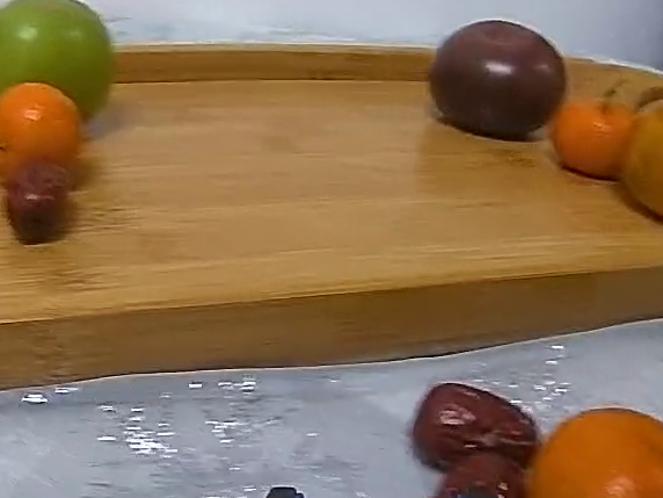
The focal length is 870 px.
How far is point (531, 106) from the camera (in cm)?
37.7
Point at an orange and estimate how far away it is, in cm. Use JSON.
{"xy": [618, 490], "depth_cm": 16.5}
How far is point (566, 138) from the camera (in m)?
0.354
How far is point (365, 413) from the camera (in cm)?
21.1
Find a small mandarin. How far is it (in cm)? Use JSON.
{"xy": [591, 138], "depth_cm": 34.7}
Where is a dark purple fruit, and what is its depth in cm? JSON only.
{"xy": [498, 78], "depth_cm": 37.3}
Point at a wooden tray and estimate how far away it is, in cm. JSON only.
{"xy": [345, 310], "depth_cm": 21.3}
